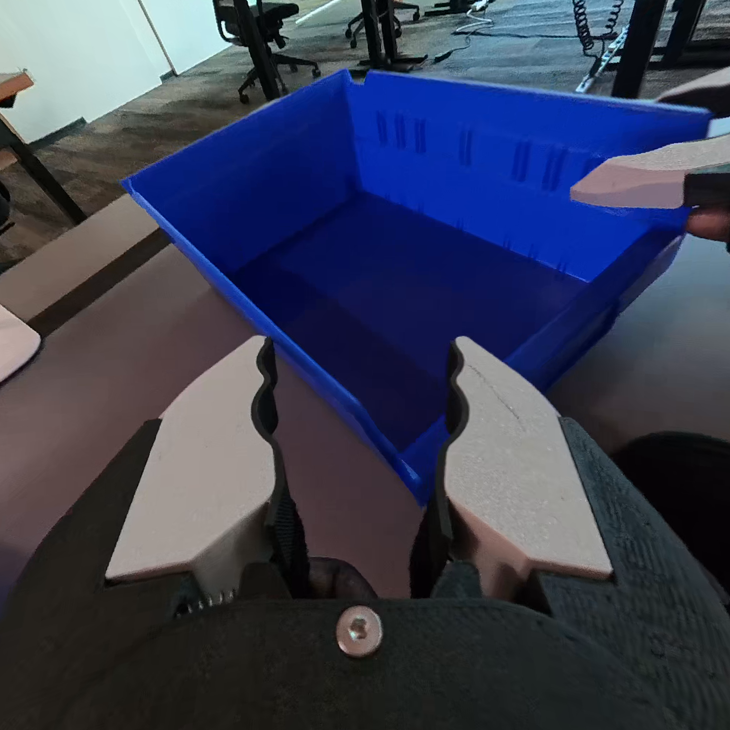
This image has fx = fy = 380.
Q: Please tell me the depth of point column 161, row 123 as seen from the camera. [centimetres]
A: ~318.8 cm
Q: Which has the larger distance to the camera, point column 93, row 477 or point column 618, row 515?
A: Point column 93, row 477
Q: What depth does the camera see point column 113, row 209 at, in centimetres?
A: ~51.5 cm
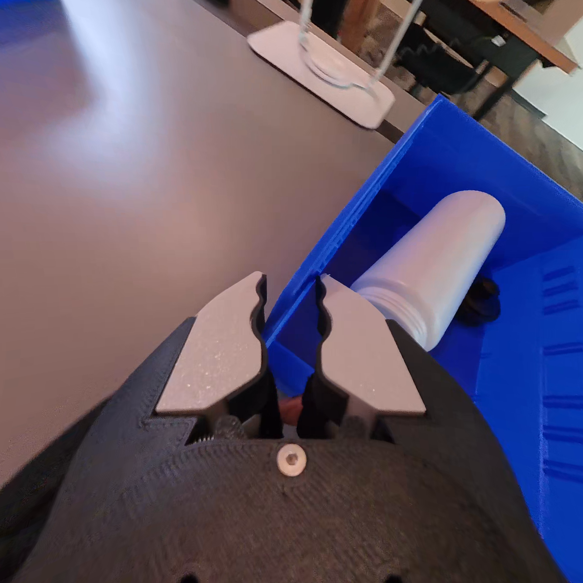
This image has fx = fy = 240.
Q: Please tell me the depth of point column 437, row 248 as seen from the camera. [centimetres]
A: ~19.1 cm
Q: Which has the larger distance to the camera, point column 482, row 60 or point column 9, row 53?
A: Point column 482, row 60
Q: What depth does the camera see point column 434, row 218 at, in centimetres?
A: ~21.9 cm
